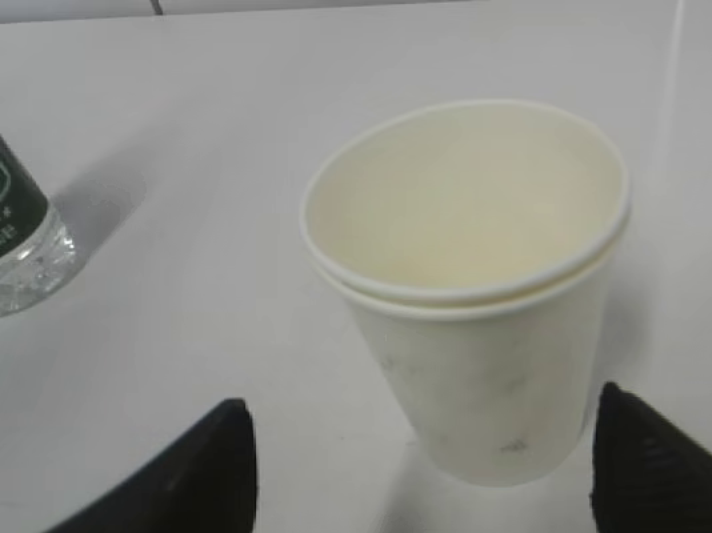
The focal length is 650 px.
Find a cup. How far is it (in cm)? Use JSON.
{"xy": [463, 225], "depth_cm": 18.4}
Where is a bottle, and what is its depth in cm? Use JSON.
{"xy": [40, 256], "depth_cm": 28.0}
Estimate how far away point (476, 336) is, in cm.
13.0
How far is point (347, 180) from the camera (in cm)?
16.3
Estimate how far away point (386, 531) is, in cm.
18.2
